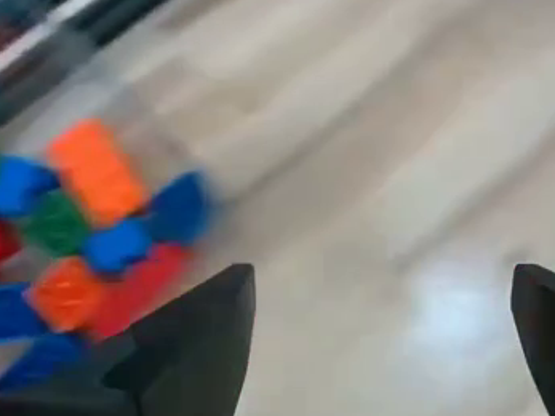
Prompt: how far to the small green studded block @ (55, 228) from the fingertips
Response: Around 26.3 cm

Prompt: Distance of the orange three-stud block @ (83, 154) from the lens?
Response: Around 31.2 cm

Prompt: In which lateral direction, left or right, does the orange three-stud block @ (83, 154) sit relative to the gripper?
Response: Left

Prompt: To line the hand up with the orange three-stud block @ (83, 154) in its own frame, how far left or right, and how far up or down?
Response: 16.5 cm to the left and 2.9 cm down

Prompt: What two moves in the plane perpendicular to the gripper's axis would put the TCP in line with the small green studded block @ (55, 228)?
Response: 17.8 cm to the left and 6.7 cm down

